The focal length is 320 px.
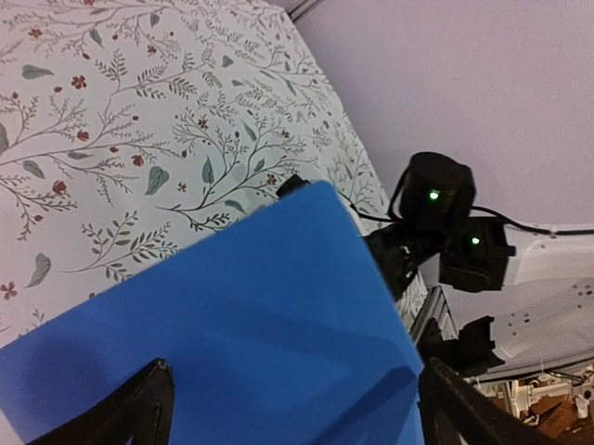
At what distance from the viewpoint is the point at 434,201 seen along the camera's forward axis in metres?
0.268

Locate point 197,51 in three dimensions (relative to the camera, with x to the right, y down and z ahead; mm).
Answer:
(-127, -217, 361)

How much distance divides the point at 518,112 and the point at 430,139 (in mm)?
193

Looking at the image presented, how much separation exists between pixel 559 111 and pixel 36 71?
76.4cm

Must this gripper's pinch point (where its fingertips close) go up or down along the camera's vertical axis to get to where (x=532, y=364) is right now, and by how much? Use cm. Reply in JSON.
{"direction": "down", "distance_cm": 30.9}

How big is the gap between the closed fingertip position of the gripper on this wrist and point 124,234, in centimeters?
19.7

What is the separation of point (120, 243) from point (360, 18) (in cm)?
65.9

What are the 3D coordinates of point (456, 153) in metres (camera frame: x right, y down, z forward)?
(0.324, -0.129, 0.570)

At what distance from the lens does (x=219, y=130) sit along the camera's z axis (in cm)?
34.5

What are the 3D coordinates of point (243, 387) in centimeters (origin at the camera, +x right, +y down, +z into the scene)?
(-1.8, 6.1, 10.2)

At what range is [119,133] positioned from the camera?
251 mm

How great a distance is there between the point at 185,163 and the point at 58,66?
16.6 centimetres

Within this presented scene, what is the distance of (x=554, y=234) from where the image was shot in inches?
10.65

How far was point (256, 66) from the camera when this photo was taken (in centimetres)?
44.6

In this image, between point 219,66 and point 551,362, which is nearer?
point 219,66

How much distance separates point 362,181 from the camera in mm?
558

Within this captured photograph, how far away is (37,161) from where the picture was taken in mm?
188

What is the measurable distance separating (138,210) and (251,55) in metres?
0.326

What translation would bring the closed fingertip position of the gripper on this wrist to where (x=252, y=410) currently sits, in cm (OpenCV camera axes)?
(-1.5, 1.6, 0.6)

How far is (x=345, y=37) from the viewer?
0.628 metres

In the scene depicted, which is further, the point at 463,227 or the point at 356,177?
the point at 356,177

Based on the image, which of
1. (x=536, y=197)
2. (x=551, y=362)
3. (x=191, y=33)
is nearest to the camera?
(x=191, y=33)

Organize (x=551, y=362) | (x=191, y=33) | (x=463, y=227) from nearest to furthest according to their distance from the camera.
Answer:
(x=463, y=227) < (x=191, y=33) < (x=551, y=362)

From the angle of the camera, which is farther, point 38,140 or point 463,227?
point 463,227

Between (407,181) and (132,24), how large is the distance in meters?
0.357

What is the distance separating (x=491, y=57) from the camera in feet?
1.551

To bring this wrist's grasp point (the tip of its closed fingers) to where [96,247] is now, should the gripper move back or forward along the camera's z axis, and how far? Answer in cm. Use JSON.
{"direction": "forward", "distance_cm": 11.6}
